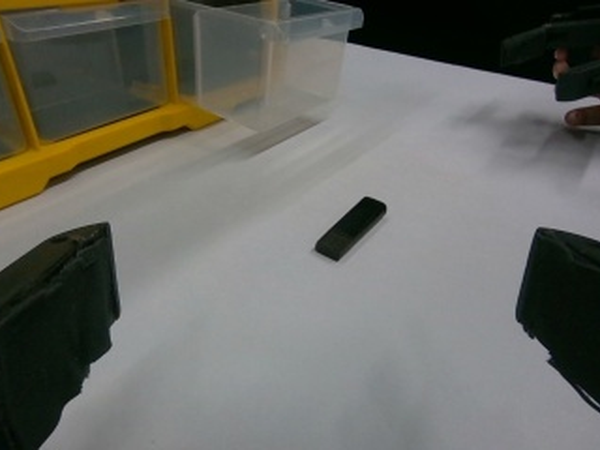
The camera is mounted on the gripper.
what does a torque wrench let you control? it lets you control how tightly a bolt or nut is turned.
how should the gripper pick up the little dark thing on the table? gently, by its long sides
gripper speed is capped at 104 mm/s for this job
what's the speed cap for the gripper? it's capped at 104 mm/s.
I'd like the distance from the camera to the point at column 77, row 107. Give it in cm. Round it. 28
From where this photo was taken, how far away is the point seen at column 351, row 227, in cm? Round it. 25
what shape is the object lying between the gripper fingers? it's a slim, flat rectangle with rounded corners at one end.
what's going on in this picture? a gripper's two dark fingers frame a small black object on a white table, with clear plastic drawers in a yellow frame behind it and part of a hand at the right edge.
